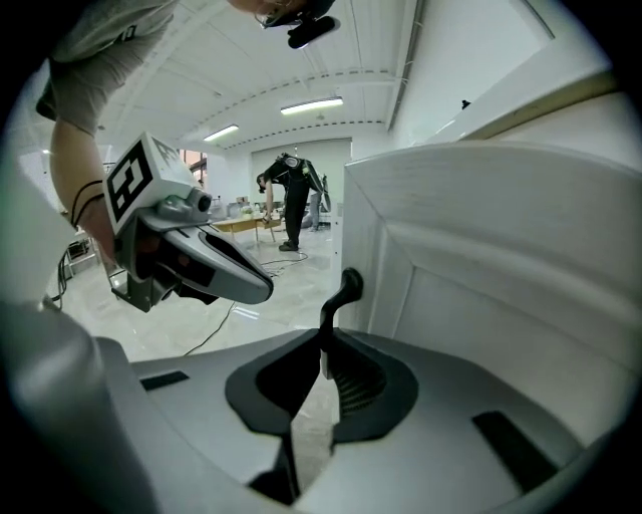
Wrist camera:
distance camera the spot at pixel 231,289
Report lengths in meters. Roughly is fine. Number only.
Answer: 0.12
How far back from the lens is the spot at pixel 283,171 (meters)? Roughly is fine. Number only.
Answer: 1.66
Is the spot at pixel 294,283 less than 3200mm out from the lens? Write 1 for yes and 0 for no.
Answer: 1
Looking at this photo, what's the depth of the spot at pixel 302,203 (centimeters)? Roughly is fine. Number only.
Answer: 185
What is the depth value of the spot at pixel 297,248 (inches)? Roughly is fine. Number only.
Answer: 86
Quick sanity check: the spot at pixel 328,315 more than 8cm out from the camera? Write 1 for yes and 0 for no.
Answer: 1
